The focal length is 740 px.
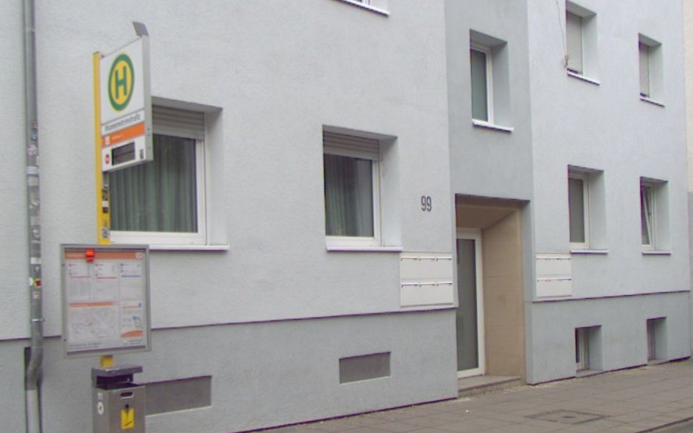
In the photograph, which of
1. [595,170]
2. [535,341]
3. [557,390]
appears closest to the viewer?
[557,390]

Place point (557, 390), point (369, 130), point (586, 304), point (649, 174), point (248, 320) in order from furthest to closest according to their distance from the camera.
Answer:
point (649, 174) → point (586, 304) → point (557, 390) → point (369, 130) → point (248, 320)

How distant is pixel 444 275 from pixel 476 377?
2.13 metres

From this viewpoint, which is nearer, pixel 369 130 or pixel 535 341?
pixel 369 130

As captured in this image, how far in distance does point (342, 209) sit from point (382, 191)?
0.57 meters

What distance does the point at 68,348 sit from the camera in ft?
18.6

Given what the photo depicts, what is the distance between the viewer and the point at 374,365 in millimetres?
9237

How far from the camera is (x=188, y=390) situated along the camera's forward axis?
7.20 meters

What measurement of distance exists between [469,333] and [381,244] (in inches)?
133

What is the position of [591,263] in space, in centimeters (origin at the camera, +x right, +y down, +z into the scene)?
(416, 80, 1315)

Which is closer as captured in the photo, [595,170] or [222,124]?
[222,124]

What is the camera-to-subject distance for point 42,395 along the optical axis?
610 cm

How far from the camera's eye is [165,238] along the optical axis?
7.44 metres

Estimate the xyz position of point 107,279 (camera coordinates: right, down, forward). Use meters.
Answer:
(-1.99, 0.50, 5.98)

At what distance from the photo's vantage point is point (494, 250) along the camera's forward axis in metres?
12.0

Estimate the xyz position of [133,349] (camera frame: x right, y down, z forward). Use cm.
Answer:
(-181, 108, 605)

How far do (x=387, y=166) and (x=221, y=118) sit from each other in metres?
2.80

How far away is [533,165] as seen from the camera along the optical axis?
12.0m

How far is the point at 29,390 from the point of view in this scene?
5.98 meters

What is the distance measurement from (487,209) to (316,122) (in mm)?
3900

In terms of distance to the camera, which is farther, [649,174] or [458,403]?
[649,174]

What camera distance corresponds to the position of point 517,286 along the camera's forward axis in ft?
39.0

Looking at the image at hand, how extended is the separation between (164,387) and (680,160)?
12744 mm
